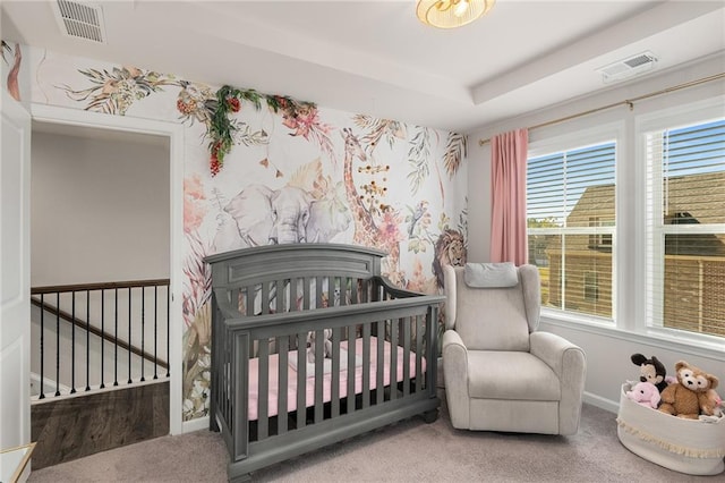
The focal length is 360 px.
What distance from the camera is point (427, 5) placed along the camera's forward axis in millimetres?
1572

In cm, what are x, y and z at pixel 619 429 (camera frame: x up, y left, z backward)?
(-115, -158, -221)

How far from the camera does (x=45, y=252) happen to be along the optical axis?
3578 mm

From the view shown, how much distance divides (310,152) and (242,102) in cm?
60

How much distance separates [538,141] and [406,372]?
2.24 meters

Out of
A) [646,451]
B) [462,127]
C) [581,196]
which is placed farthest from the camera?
[462,127]

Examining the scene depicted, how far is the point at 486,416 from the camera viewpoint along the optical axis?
2.22m

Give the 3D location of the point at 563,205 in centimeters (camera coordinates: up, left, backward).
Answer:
(30, -167, -299)

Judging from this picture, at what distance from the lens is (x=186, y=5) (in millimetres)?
1780

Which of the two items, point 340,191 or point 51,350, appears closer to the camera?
point 340,191

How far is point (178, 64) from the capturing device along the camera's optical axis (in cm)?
216

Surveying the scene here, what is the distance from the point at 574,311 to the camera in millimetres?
2939

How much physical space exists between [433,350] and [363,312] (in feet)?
2.19

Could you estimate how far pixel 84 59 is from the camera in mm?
2084

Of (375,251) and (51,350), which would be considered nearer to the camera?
(375,251)

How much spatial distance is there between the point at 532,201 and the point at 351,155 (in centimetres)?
167

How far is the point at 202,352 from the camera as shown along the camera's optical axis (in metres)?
2.43

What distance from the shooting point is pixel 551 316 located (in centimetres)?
304

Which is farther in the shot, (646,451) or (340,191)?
(340,191)

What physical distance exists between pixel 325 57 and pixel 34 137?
10.8 ft

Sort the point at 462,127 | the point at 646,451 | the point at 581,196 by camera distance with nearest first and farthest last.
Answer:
the point at 646,451 < the point at 581,196 < the point at 462,127

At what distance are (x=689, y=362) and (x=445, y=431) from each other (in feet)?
5.23

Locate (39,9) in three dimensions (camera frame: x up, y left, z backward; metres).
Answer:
(1.07, 1.49, -1.66)
